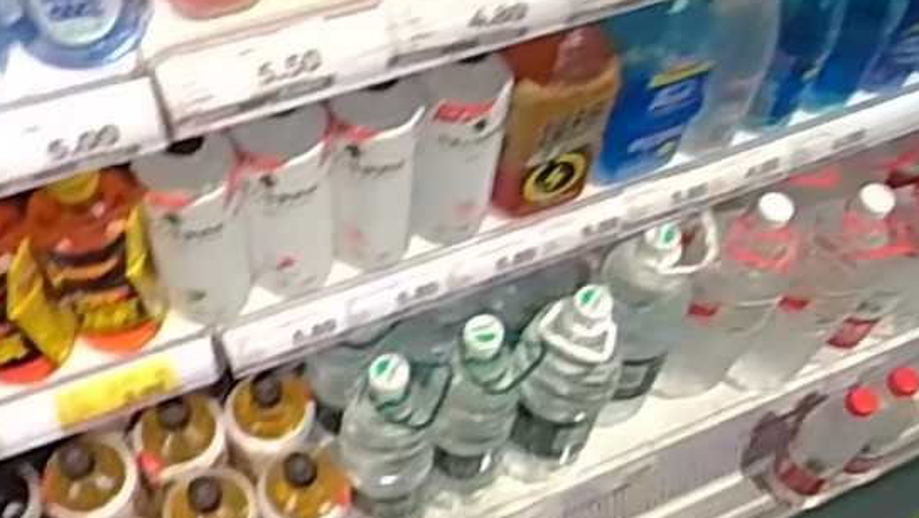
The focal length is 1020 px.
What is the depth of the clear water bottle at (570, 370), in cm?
99.5
